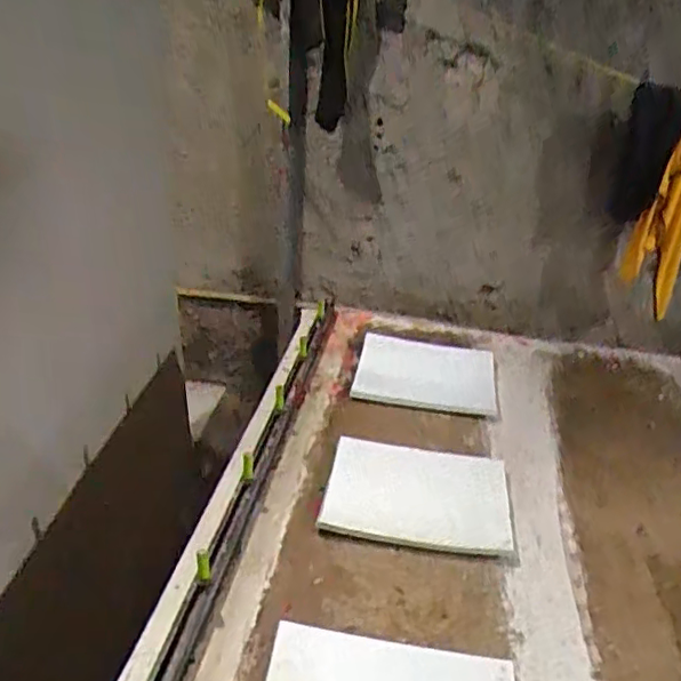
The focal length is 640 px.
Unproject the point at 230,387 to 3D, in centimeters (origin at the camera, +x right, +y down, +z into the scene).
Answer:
(-39.7, 17.1, 231.8)

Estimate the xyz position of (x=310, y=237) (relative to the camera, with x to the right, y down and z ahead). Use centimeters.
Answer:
(-9.1, -31.0, 193.2)

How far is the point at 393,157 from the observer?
1.769 meters

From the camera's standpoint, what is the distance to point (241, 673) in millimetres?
692

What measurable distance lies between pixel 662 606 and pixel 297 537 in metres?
0.472

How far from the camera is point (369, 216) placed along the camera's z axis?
191.6 cm

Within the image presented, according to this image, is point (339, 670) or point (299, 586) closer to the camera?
point (339, 670)

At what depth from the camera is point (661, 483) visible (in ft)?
3.367

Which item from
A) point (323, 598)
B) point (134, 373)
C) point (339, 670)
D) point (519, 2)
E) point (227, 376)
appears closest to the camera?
point (339, 670)

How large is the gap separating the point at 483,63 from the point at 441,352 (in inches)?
33.10

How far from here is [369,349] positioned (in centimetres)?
127.9

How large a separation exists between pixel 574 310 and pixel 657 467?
97.0 centimetres

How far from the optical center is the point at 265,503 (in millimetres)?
911

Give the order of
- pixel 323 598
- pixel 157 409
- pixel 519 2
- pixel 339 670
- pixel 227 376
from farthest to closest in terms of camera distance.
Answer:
pixel 227 376 → pixel 157 409 → pixel 519 2 → pixel 323 598 → pixel 339 670

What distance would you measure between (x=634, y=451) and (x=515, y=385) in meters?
0.229

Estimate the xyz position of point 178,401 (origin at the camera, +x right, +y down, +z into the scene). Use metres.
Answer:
(-0.499, 0.189, 1.983)

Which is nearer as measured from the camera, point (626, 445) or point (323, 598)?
point (323, 598)

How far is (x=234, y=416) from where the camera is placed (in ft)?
6.972

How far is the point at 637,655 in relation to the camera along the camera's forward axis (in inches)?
29.54

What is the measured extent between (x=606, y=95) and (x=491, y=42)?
0.375m

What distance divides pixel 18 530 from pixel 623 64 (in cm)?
168.5

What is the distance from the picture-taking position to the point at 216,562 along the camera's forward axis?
801mm

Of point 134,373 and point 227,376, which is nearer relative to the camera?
point 134,373
